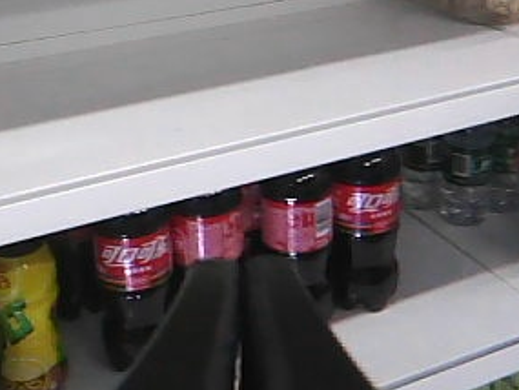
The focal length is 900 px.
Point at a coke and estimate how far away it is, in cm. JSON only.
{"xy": [366, 181], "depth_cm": 95.9}
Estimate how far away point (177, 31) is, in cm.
105.6
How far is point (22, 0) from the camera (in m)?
0.98
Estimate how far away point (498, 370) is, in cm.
95.8
